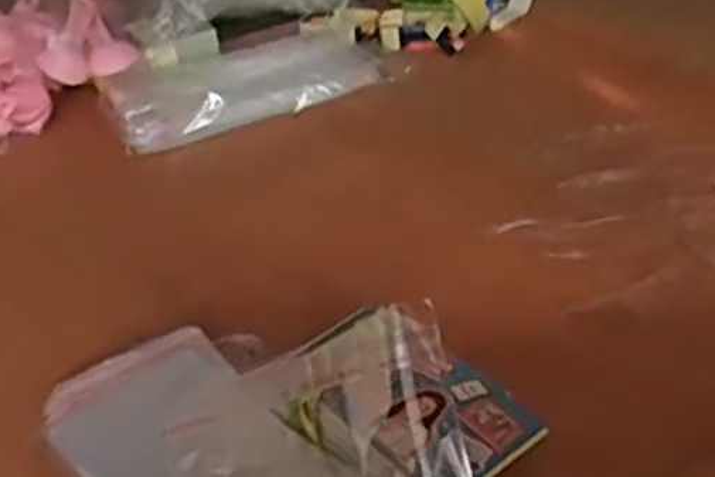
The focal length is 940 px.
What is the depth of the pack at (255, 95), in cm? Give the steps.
Edges: (122, 136), (401, 55)
Real size ≈ 23.2 cm
Size in pixels = √((401 - 122)² + (136 - 55)²) = 291 px
Depth = focal length · real size / size in pixels = 940 · 23.2 / 291 = 74.9 cm
